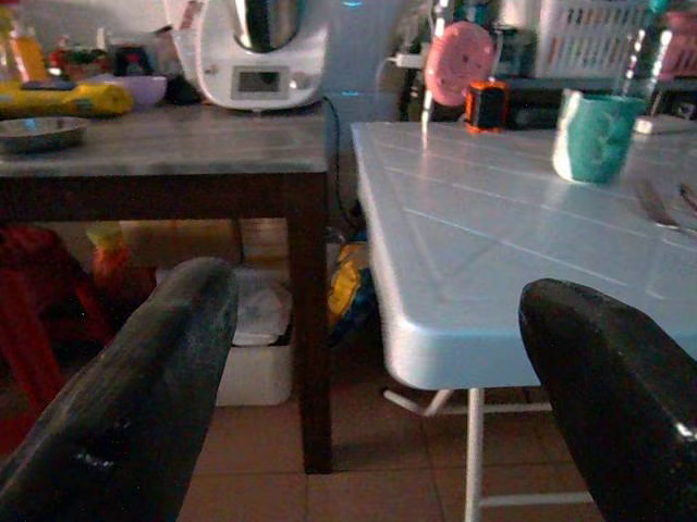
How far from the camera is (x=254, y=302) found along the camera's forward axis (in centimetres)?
106.7

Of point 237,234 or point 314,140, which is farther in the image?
point 237,234

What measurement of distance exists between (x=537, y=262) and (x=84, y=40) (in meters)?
1.30

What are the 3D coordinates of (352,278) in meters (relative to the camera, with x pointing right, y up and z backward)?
(-0.001, -0.043, -0.967)

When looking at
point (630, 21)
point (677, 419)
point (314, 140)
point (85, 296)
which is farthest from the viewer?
point (85, 296)

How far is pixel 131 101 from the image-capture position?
976 mm

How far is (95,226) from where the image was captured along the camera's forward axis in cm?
117.5

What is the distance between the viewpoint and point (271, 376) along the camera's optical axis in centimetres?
107.3

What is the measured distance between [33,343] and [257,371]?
0.46m

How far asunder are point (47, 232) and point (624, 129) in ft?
3.62

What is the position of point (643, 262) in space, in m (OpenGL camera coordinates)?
(0.217, -0.003, -0.327)

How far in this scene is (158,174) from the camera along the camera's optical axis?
0.61 m

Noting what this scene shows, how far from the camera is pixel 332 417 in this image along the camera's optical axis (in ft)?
3.62

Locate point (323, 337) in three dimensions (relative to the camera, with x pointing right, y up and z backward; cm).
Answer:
(-5.1, -14.1, -79.1)

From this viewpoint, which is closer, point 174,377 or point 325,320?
point 174,377

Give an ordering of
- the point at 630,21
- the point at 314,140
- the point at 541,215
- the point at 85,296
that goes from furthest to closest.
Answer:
the point at 85,296 > the point at 630,21 > the point at 314,140 > the point at 541,215

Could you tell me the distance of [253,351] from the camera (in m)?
1.02

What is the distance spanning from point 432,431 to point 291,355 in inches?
15.42

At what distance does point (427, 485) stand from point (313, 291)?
20.66 inches

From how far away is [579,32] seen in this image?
849 mm

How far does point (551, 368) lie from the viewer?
87mm

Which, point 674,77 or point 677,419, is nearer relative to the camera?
point 677,419
